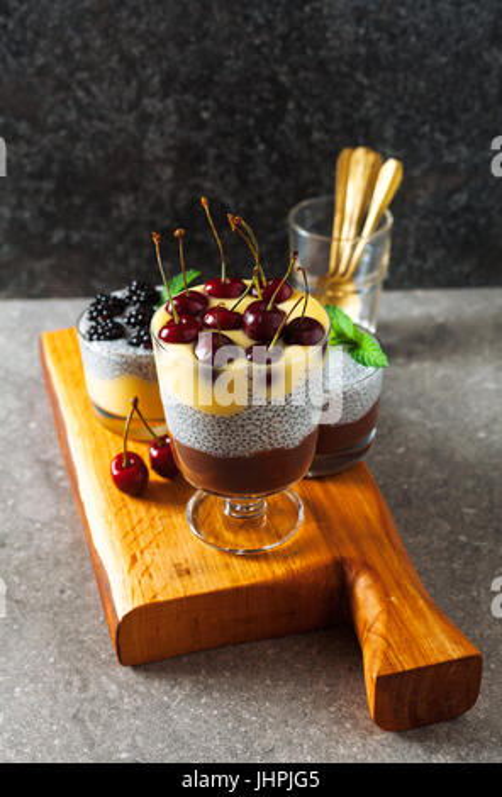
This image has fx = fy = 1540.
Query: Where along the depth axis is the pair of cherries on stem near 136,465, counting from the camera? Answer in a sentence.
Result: The distance between the lens and the pair of cherries on stem near 136,465 is 83.5 centimeters.
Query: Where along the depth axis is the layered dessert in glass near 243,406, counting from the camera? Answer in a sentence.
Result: The distance between the lens and the layered dessert in glass near 243,406 is 73.8 centimeters.
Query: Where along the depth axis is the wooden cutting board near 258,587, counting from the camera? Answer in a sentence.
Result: The distance between the lens and the wooden cutting board near 258,587 is 78.0 centimeters.
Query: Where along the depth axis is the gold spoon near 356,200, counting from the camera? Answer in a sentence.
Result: The distance between the lens and the gold spoon near 356,200 is 97.3 centimeters.
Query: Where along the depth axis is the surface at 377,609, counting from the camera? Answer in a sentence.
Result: The distance between the lens and the surface at 377,609 is 76.8 centimeters.
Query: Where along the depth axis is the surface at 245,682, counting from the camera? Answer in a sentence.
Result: The distance between the lens and the surface at 245,682 is 77.5 centimeters.
